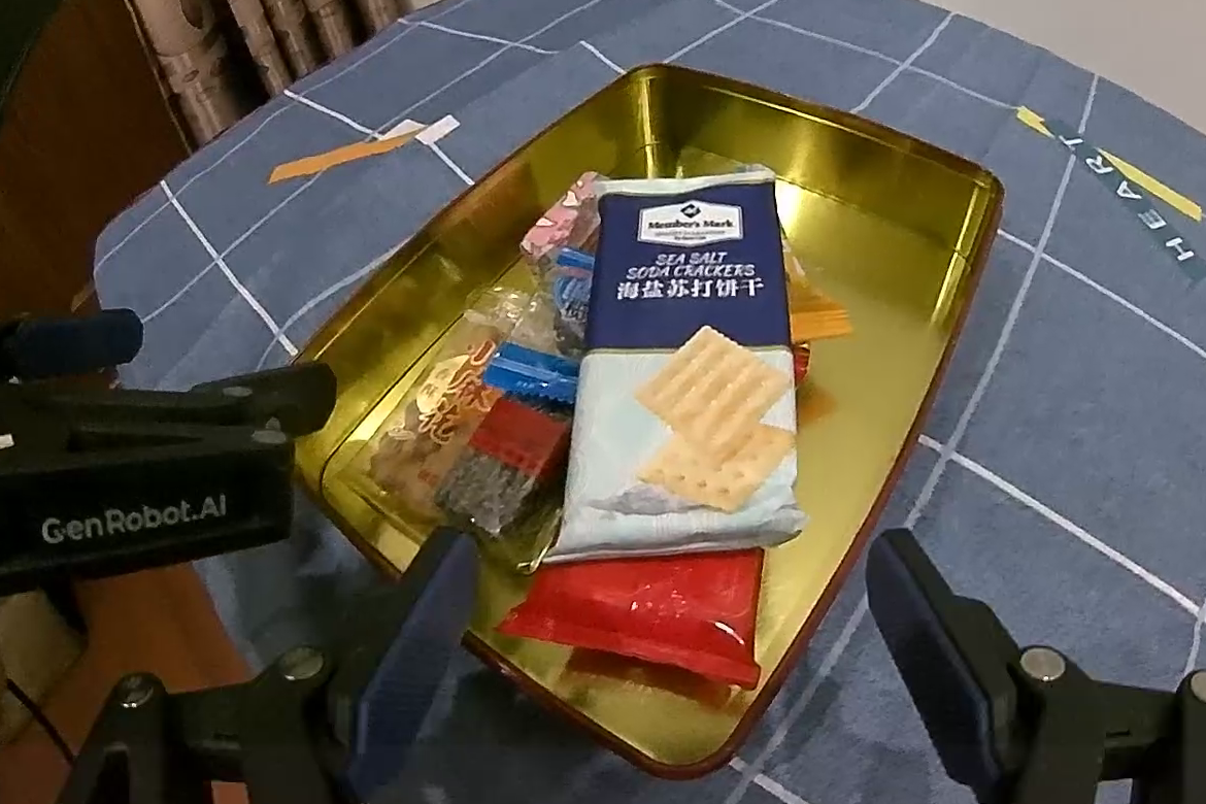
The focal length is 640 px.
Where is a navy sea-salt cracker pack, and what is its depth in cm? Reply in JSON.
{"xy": [683, 423], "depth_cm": 14.8}
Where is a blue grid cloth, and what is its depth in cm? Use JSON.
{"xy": [1079, 469], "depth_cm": 19.6}
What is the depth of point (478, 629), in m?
0.177
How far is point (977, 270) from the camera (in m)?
0.192
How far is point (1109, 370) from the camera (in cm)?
22.0
